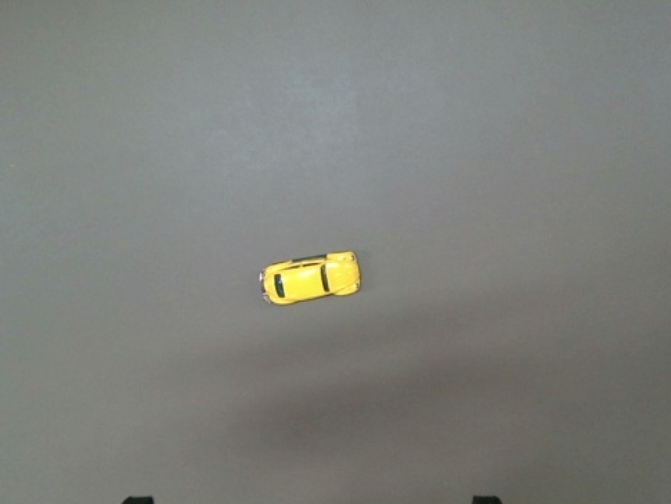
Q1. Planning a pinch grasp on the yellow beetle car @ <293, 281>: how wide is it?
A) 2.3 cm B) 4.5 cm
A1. B

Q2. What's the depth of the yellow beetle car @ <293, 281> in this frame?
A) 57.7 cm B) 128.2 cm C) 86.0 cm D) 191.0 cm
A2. A

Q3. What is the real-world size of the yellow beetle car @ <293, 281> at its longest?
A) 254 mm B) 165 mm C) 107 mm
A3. C

